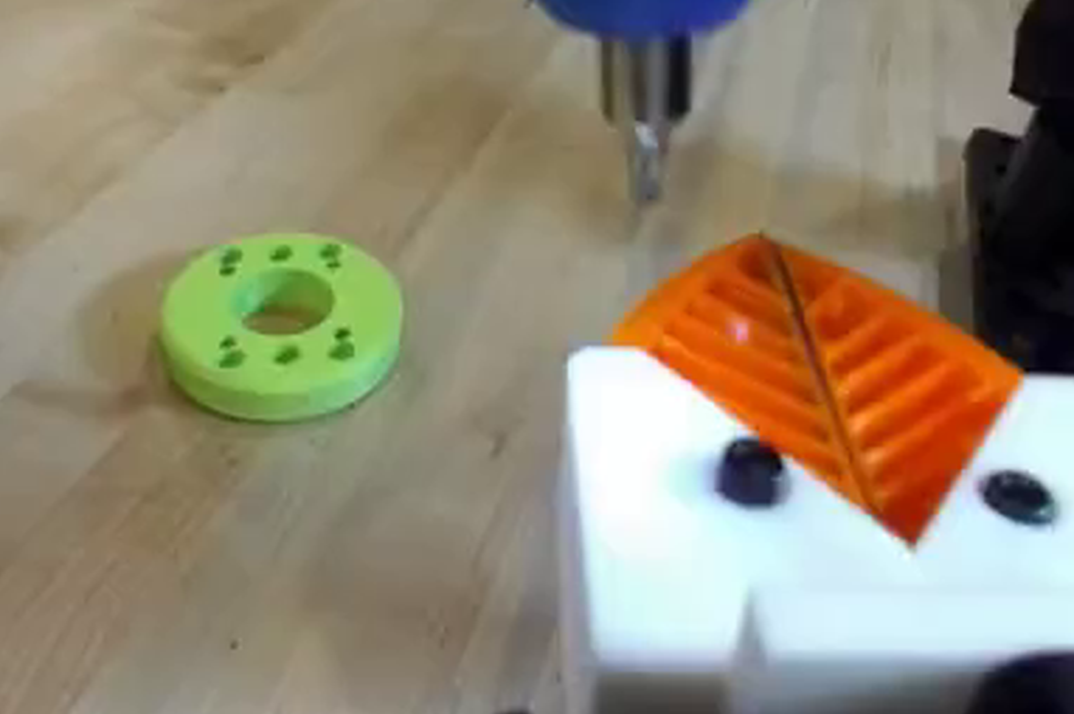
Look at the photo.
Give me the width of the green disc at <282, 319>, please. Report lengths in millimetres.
85 millimetres.
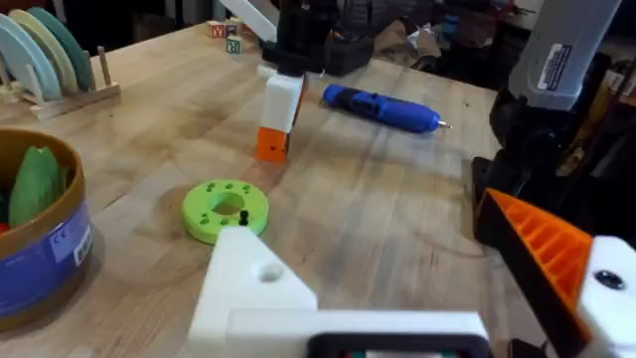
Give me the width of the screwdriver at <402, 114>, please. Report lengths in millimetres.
45 millimetres.
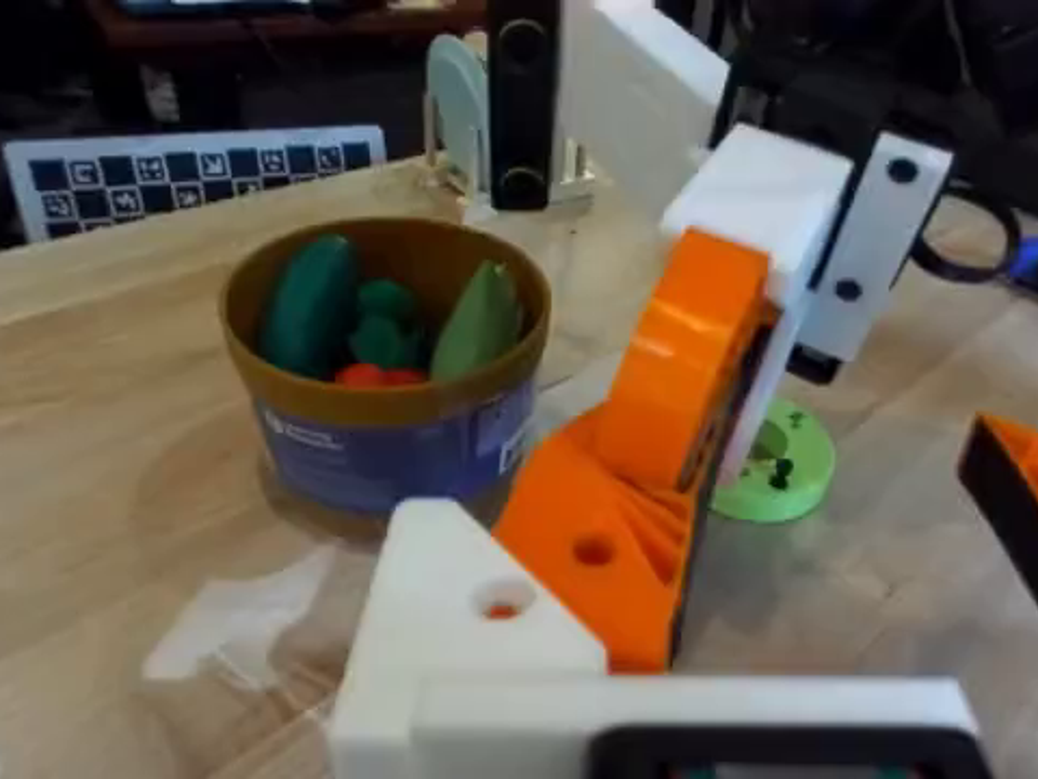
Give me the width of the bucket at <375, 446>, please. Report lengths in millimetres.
114 millimetres.
